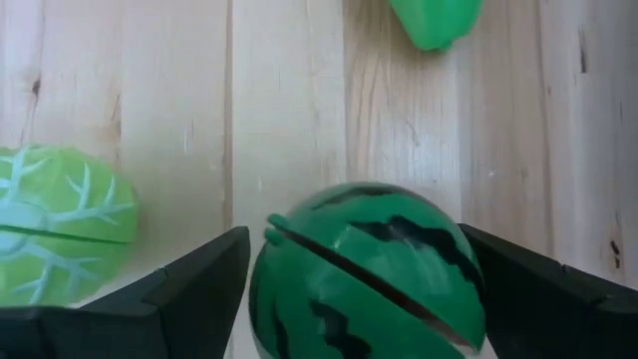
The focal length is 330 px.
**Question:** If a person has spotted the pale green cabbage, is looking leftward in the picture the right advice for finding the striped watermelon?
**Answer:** no

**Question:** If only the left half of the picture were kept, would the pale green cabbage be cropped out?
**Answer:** no

